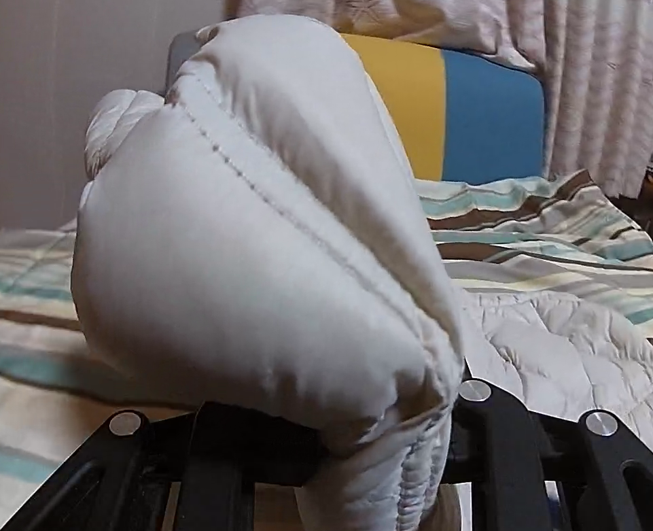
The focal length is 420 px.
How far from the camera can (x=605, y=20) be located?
3.434 ft

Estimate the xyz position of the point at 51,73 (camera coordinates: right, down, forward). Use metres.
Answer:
(-0.988, -0.623, 1.134)

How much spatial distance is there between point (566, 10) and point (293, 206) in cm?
148.5

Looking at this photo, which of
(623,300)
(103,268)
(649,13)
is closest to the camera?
(103,268)

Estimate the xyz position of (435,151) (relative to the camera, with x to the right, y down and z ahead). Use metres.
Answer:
(0.299, -0.310, 1.097)

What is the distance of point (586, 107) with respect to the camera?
1196mm

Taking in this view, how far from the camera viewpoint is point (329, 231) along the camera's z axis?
0.07m

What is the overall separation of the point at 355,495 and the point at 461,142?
1165mm

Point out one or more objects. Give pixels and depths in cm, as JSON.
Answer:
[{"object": "jacket", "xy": [255, 245], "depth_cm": 6.2}]

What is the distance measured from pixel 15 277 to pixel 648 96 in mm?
1948

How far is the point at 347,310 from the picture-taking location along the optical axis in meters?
0.06

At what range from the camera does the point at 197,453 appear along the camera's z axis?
2.64 inches

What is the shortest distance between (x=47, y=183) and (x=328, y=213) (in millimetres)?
1653

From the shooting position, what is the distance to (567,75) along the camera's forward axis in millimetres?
1130

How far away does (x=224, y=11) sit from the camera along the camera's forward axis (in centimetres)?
111.9

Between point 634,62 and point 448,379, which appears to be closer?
point 448,379

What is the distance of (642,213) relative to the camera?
4.739 feet

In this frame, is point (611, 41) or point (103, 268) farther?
point (611, 41)
